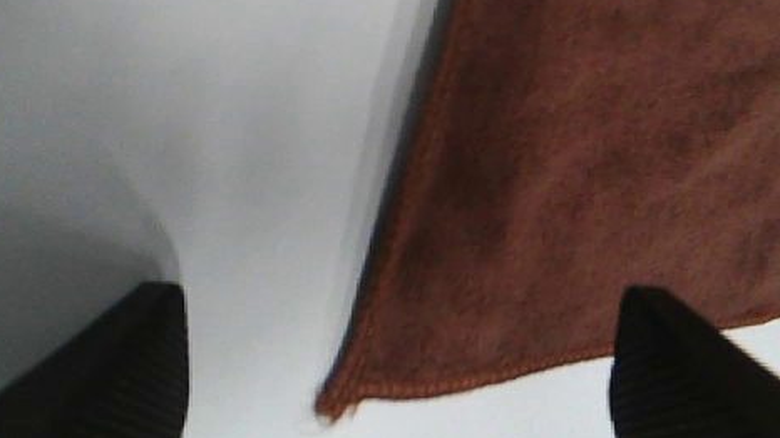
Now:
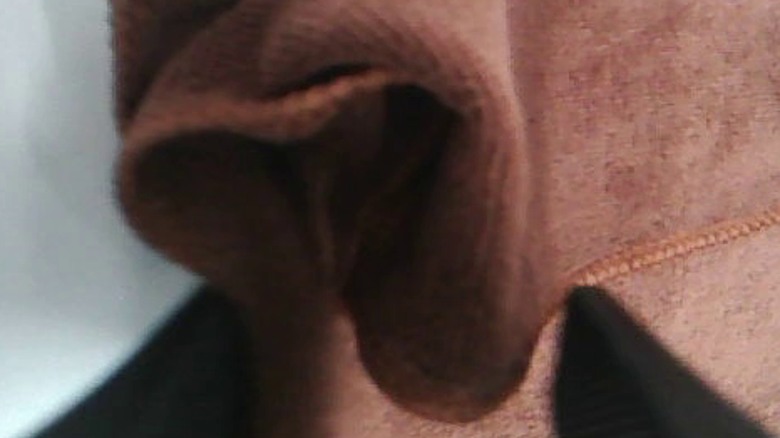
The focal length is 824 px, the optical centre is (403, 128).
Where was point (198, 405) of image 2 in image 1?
on the gripper
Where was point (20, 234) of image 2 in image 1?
out of view
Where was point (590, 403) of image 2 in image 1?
on the gripper
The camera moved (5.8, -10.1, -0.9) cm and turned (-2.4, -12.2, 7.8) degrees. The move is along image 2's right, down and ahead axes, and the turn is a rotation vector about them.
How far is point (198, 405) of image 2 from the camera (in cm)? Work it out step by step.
In image 1: it moves with the camera, so can't triangulate
Depth by eye ≈ 9.2 cm
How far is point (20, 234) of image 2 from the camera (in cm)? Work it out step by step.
In image 1: out of view, so can't triangulate
Depth by eye ≈ 11.1 cm
